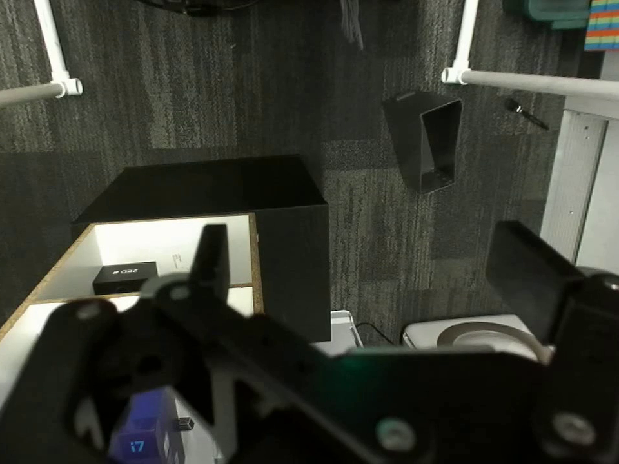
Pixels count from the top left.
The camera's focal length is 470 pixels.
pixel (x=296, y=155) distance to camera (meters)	1.4
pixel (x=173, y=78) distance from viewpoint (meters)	1.2
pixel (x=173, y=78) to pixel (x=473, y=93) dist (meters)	0.8
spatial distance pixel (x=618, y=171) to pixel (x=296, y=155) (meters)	0.9
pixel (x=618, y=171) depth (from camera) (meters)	1.4
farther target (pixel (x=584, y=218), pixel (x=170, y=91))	pixel (x=584, y=218)
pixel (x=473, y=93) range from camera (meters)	1.4
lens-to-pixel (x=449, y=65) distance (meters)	1.3
